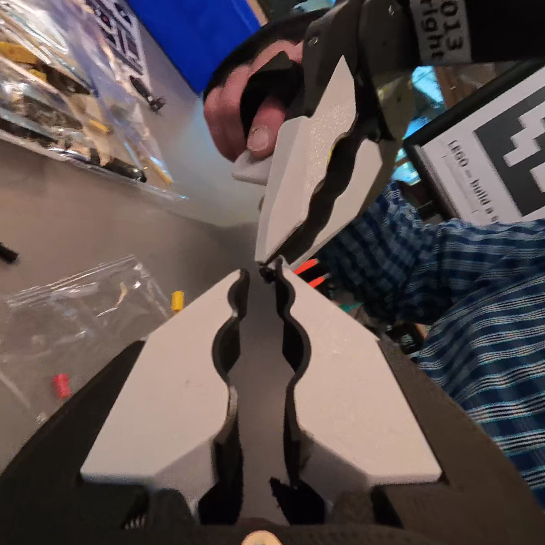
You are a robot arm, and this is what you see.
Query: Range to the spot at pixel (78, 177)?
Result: ~0.223 m
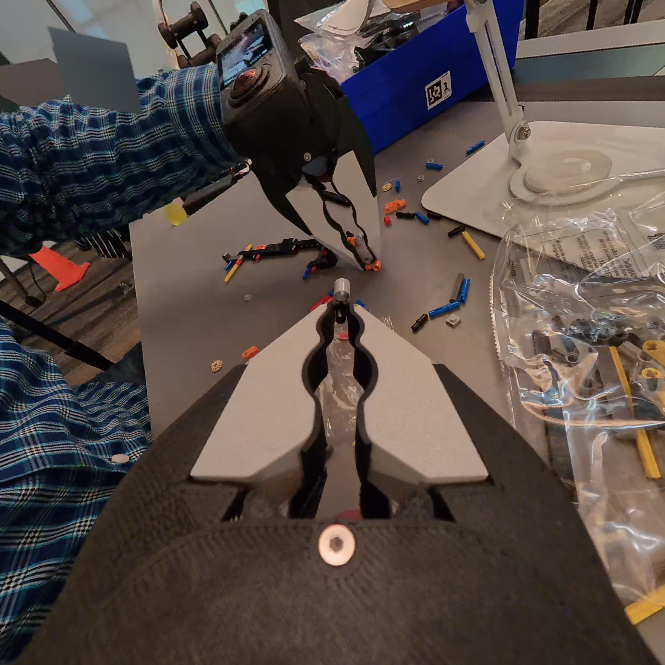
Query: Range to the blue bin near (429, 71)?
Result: ~0.408 m
